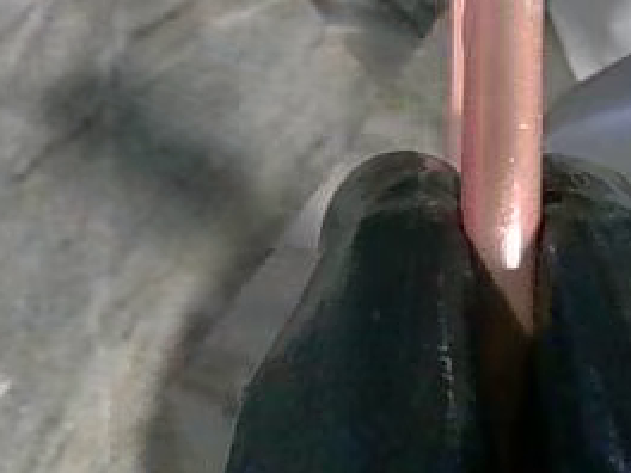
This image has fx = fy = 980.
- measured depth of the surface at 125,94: 0.886 m
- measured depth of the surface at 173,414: 0.804 m
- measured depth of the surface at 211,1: 0.929 m
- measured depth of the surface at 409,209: 0.075 m
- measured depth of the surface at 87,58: 0.891 m
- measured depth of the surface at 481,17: 0.078 m
